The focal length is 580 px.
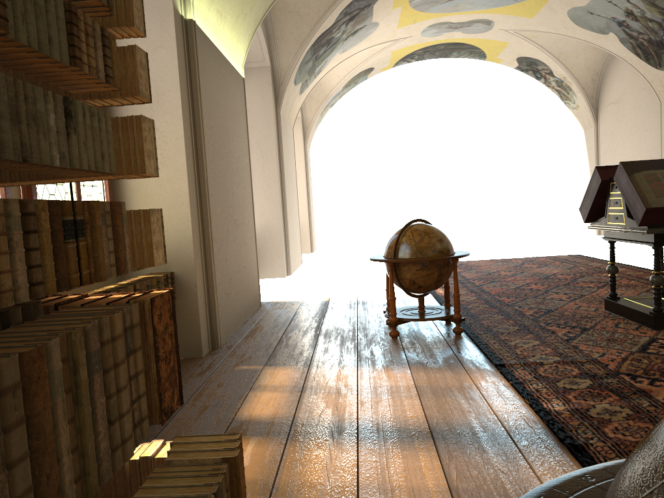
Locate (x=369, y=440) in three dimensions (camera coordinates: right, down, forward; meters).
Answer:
(0.26, 1.34, 4.03)

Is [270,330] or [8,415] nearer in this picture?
[8,415]

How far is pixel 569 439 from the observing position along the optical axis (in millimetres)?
3782

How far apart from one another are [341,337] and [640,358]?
336cm

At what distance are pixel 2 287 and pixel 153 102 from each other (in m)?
5.46

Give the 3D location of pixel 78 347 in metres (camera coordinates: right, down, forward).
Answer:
(-0.85, 0.33, 1.93)

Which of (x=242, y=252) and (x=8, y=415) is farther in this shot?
(x=242, y=252)

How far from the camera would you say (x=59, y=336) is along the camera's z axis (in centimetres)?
185

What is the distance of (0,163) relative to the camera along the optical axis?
1.84 meters

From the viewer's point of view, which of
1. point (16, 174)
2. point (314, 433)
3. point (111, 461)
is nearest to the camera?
point (111, 461)

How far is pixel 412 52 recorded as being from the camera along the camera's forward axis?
2209 cm

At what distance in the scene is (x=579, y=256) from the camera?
1498cm

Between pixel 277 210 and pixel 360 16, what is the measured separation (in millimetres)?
5727

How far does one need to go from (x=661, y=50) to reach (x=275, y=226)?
11643mm

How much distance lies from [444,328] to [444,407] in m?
2.95

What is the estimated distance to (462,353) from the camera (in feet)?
20.3

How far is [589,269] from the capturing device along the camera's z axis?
1228cm

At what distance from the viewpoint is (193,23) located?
694 centimetres

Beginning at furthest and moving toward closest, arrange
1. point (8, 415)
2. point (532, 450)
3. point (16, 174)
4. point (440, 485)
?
point (532, 450)
point (440, 485)
point (16, 174)
point (8, 415)

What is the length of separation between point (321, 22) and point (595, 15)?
834 cm

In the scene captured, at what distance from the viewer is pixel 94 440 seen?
1997 millimetres

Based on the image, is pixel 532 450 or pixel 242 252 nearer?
pixel 532 450

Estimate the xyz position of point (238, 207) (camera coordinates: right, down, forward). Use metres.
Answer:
(-1.44, -0.64, 8.93)
